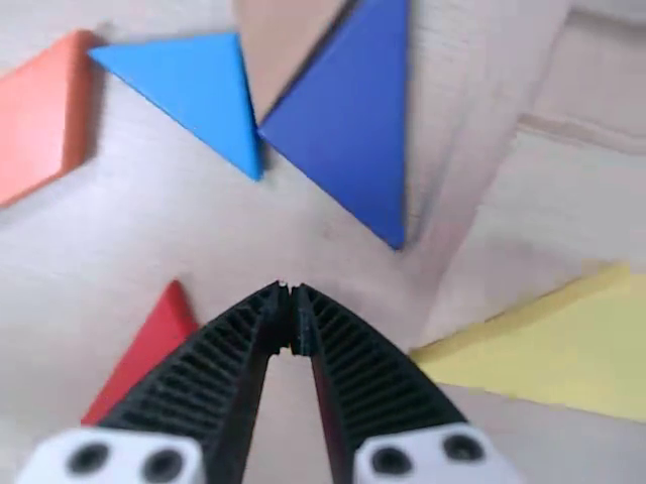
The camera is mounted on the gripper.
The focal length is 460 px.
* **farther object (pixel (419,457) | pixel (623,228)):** pixel (623,228)
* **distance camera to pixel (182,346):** 10.2 cm
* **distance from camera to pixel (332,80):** 10.5 cm
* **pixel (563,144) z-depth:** 11.1 cm
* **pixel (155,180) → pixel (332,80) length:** 5.5 cm
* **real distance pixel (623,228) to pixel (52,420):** 19.8 cm
